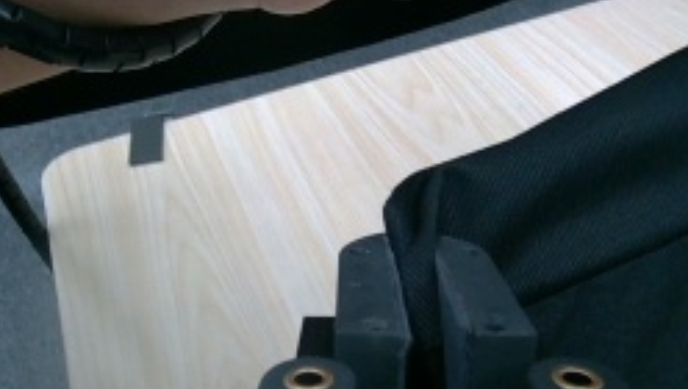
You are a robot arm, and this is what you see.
> In this photo, does point (156,254) lie less than 700 millimeters from the point the shot was taken from?
Yes
> Please report the distance between the lens and point (270,307). Reply in plain English.
298 millimeters or so.
> Okay, point (56,257) versus point (553,109): which one's closer to the camera? Reply in plain English.
That's point (56,257).
> Of point (409,126) and point (37,284), which lies nearer to the camera? Reply in plain English.
Point (409,126), by the look of it.
> Checking: how far is point (409,126) from point (553,109)? Reply in plain English.
97 millimeters or so.
